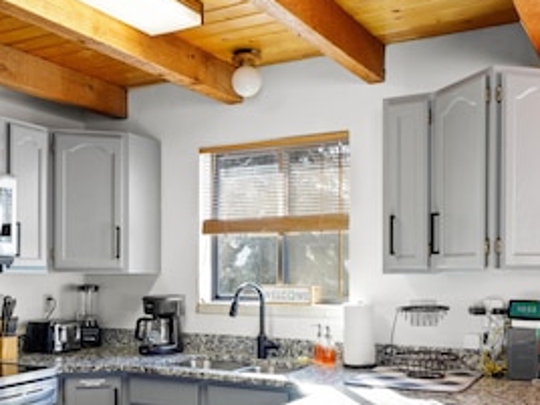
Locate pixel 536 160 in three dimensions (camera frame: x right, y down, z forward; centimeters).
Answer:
(103, -15, 292)

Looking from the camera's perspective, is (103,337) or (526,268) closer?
(526,268)

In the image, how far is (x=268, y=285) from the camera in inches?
153

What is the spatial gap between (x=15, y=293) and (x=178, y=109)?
141 cm

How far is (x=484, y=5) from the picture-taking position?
125 inches

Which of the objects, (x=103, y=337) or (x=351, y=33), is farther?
(x=103, y=337)

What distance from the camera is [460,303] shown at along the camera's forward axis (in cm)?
337

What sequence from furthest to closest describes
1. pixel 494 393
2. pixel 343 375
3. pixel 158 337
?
1. pixel 158 337
2. pixel 343 375
3. pixel 494 393

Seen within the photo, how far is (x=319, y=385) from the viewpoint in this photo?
9.30ft

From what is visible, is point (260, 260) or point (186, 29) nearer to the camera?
point (186, 29)

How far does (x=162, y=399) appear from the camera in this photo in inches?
128

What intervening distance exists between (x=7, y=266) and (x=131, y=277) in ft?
3.07

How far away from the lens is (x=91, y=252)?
381 centimetres

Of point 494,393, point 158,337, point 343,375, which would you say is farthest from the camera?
point 158,337

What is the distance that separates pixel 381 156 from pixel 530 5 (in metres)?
1.20

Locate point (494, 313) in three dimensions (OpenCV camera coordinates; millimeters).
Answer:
(987, 499, 3221)

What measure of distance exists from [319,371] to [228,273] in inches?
39.9

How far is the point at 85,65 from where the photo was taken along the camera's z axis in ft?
12.8

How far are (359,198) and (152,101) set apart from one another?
4.77 ft

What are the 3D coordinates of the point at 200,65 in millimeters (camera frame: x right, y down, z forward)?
(-350, -662, 3585)

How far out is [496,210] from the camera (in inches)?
117

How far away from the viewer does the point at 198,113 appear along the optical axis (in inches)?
163

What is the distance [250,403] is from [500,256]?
1199 mm
